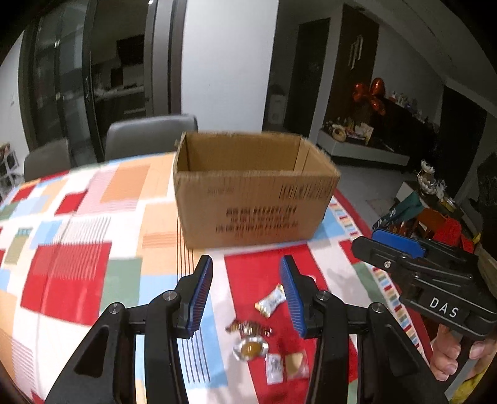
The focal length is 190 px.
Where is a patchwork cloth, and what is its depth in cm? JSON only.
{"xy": [88, 239], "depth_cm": 29.3}
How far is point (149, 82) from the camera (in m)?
1.097
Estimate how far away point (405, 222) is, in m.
0.438
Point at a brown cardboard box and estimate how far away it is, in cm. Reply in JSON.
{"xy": [244, 188], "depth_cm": 23.7}
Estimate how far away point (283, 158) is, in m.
0.377
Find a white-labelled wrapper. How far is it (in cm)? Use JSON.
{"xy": [273, 359], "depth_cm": 18.7}
